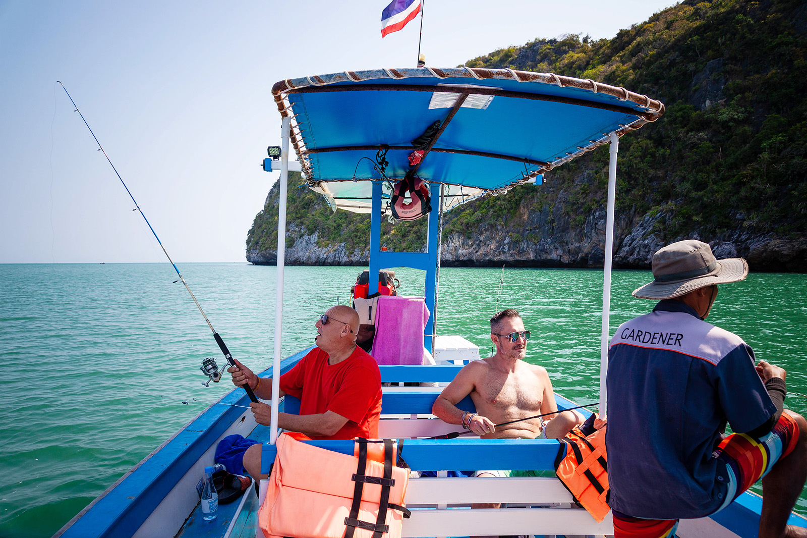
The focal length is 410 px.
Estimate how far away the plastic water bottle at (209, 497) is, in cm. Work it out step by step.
Endpoints: (209, 467), (209, 522)
Actual span: about 37.6 cm
Span in the image = 522 - 467 = 55 px
Depth = focal length * actual span / span in the image = 410 * 37.6 / 55 = 280.3 cm
